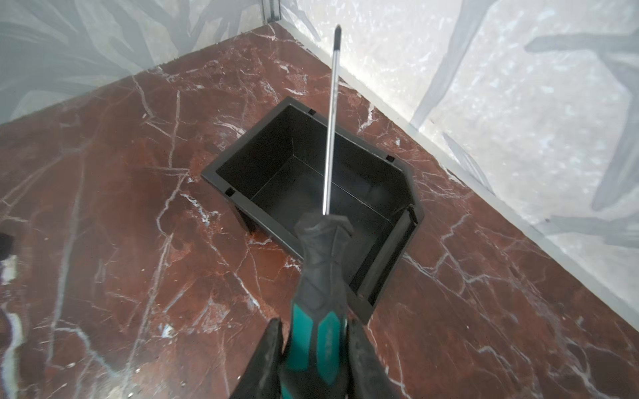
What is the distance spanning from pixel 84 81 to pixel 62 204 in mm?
261

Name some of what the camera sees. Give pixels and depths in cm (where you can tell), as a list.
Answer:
- screwdriver (321, 276)
- back wall (484, 104): 26.5 cm
- black bin (221, 179): 19.1 cm

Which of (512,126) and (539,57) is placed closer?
(539,57)

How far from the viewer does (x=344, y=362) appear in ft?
0.230

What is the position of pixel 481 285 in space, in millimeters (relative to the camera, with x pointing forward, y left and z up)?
(233, -176, -82)

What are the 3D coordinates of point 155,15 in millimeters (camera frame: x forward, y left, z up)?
(393, 273, 304)

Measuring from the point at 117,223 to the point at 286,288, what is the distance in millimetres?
204

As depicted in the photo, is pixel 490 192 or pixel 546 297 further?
pixel 490 192

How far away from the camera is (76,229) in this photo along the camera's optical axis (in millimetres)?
250

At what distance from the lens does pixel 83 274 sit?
0.229 metres

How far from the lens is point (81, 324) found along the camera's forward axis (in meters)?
0.209

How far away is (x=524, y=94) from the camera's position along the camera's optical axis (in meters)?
0.232

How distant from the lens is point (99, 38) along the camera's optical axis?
1.213 ft

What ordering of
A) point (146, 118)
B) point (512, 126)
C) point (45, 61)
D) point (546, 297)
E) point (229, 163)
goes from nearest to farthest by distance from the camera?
point (229, 163)
point (546, 297)
point (512, 126)
point (146, 118)
point (45, 61)

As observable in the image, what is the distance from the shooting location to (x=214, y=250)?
0.243 metres

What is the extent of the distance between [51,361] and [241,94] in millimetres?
348

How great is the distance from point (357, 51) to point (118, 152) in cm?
38.2

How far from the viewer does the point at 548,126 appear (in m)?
0.229
